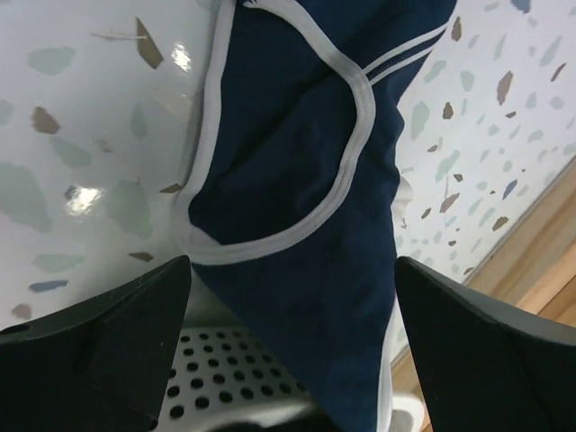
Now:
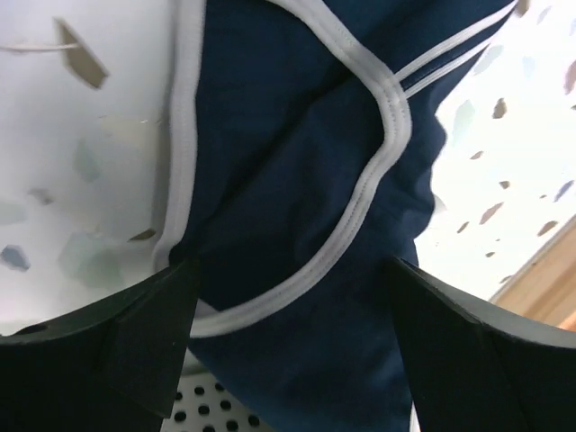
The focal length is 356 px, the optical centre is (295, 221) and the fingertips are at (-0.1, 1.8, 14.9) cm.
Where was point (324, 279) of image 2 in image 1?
[319, 229]
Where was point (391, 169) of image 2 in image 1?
[365, 146]
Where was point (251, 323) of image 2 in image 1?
[258, 257]
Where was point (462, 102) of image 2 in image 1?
[417, 102]
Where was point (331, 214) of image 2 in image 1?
[324, 180]
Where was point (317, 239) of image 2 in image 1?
[314, 198]
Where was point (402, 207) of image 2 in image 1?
[376, 178]
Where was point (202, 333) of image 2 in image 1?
[213, 261]
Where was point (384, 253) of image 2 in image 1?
[367, 214]
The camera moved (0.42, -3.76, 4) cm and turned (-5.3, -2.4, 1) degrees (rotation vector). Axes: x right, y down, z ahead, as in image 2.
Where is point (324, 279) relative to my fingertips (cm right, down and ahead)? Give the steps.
In image 1: (319, 229)
Lens distortion: small
With the camera's turn undone = (319, 229) rotated by (5.3, 2.4, -1) degrees = (334, 195)
Shift in y = 195 - 279 = -84 px
Pixels from centre = 195 - 221 = -26 px
Depth = (focal length * move down - pixels from centre * move ahead) / shift = (356 * (-3.76) - (-26) * 4) / (-84) = (-1338.56 - (-104)) / (-84) = -1234.56 / (-84) = 14.7 cm
Right of the camera = (x - centre x) * depth / focal length = (324 - 295) * 14.7 / 356 = 1.2 cm
Down from the camera = (y - centre y) * depth / focal length = (279 - 221) * 14.7 / 356 = 2.4 cm
Offset = (right, down, depth) - fingertips = (1.2, 2.4, 14.7) - (-0.1, 1.8, 14.9) = (1.3, 0.6, -0.2) cm
Would closing now pinch that exact spot? yes
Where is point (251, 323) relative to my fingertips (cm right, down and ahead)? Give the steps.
In image 1: (258, 257)
Lens distortion: small
With the camera's turn undone = (258, 257) rotated by (5.3, 2.4, -1) degrees = (274, 224)
Shift in y = 224 - 323 = -99 px
Pixels from centre = 224 - 221 = 3 px
Depth = (focal length * move down - pixels from centre * move ahead) / shift = (356 * (-3.76) - 3 * 4) / (-99) = (-1338.56 - 12) / (-99) = -1350.56 / (-99) = 13.6 cm
Right of the camera = (x - centre x) * depth / focal length = (251 - 295) * 13.6 / 356 = -1.7 cm
Down from the camera = (y - centre y) * depth / focal length = (323 - 221) * 13.6 / 356 = 3.9 cm
Offset = (right, down, depth) - fingertips = (-1.7, 3.9, 13.6) - (-0.1, 1.8, 14.9) = (-1.6, 2.1, -1.3) cm
Would closing now pinch that exact spot? yes
